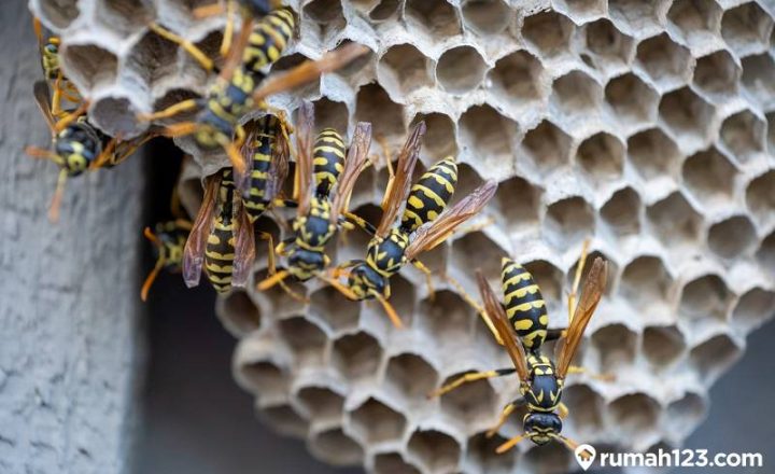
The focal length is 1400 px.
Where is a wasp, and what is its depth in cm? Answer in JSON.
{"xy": [412, 223], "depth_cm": 12.5}
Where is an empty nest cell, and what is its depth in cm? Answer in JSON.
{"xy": [405, 69], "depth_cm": 12.5}
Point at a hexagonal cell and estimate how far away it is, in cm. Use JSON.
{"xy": [380, 112], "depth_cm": 12.7}
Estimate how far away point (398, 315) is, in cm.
13.3
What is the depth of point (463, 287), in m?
0.131
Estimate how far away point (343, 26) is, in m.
0.119
